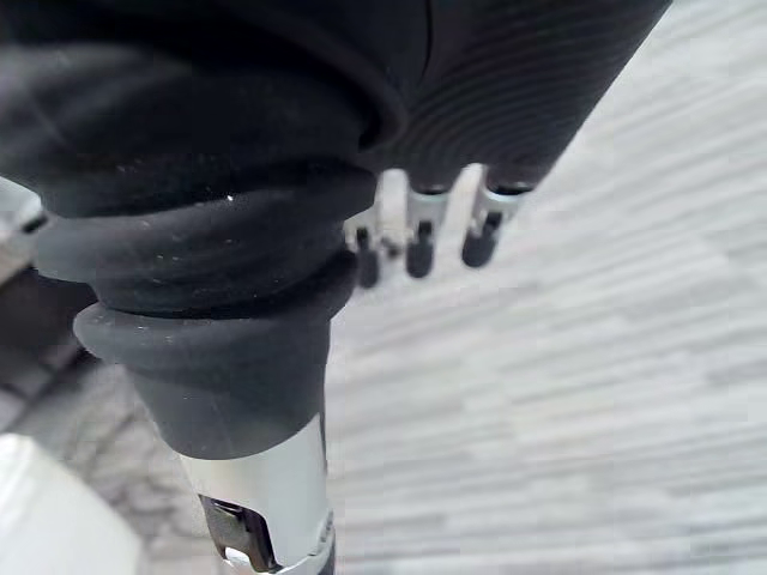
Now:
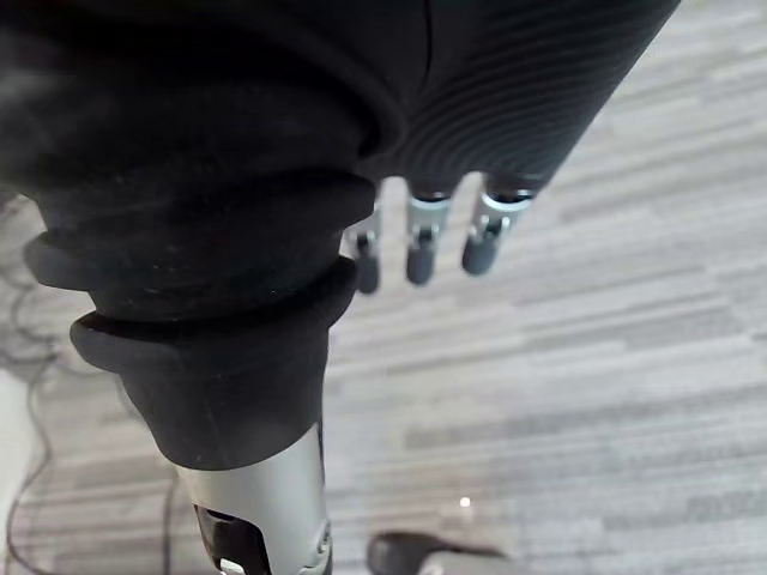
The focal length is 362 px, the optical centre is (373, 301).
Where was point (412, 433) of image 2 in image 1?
out of view
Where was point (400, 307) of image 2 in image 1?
[503, 487]
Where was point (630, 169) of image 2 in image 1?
[762, 323]
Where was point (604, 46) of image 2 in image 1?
on the gripper
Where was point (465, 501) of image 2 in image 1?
out of view
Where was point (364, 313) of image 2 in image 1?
[461, 491]
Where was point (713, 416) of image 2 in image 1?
out of view
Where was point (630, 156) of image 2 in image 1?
[758, 307]
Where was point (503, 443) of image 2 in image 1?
out of view
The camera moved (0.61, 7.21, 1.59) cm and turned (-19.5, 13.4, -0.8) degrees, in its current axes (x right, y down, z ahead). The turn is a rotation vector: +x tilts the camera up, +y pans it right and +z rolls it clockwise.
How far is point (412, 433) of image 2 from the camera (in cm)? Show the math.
Same point in image 1: out of view, so can't triangulate
Depth ≈ 55.8 cm
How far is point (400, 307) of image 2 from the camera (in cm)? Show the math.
Same point in image 1: (503, 487)
Lens distortion: small
Without the rotation = (503, 487) rotated by (19.5, -13.4, 0.8) degrees = (403, 345)
Parallax in y = 345 − 307 = 38 px
Pixels from centre = 345 − 301 = 44 px
Depth = (focal length × move down − pixels from centre × move ahead) / parallax = (362 × 7.21 − 44 × 1.59) / 38 = (2610.02 − 69.96) / 38 = 2540.06 / 38 = 66.8 cm
